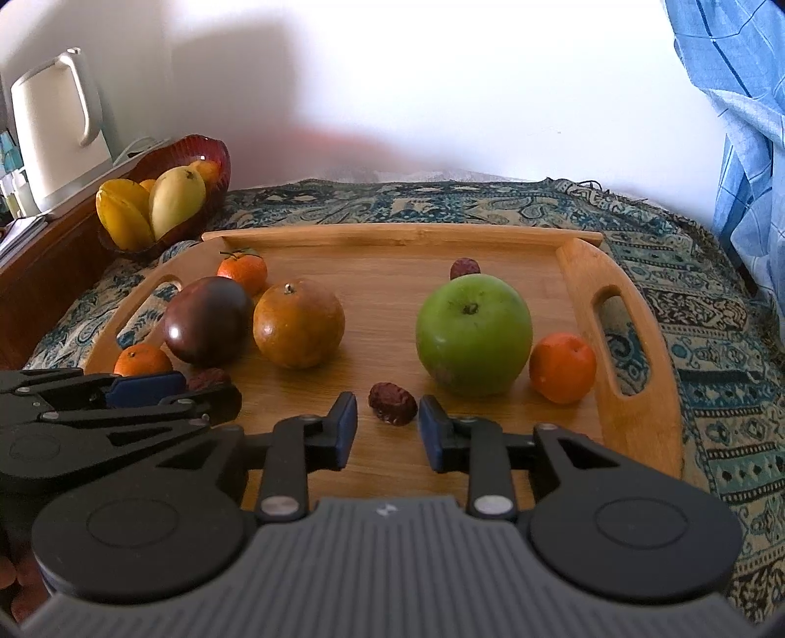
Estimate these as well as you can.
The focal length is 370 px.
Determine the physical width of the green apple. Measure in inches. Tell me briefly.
Something like 2.2 in.
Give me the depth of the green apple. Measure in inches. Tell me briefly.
Looks like 6.2 in.
